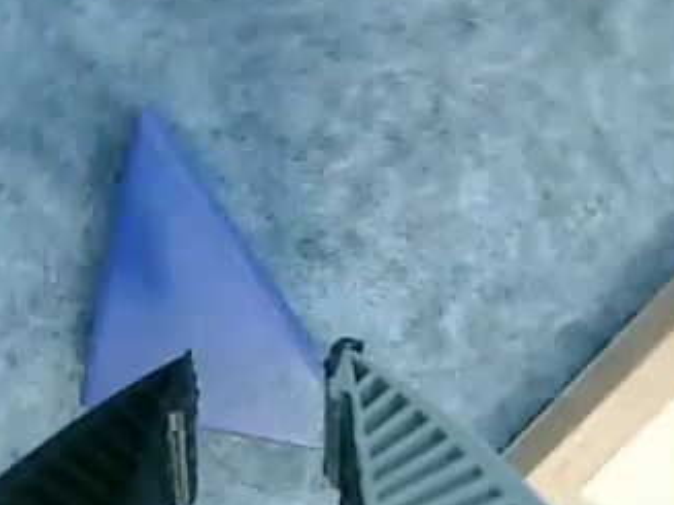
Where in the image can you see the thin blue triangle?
(186, 283)

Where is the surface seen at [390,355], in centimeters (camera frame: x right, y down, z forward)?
(0.9, 1.7, 15.1)

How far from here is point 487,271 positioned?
14.8cm

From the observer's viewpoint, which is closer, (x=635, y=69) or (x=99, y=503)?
(x=99, y=503)

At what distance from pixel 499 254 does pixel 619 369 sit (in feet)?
0.085

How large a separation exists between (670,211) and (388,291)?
1.76 inches

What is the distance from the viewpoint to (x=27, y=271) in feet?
0.450

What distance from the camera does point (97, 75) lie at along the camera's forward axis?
0.421 feet

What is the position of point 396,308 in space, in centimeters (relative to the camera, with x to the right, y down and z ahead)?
(0.9, 0.9, 14.8)

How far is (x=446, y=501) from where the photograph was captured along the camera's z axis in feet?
0.326

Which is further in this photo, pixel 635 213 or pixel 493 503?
pixel 635 213

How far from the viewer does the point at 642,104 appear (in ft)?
0.465

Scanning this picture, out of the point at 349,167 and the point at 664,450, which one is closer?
the point at 349,167

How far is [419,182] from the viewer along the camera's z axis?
14.1cm

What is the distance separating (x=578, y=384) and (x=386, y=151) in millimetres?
51

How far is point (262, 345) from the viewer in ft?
0.465

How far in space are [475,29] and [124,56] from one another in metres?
0.049

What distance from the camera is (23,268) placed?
0.137 metres
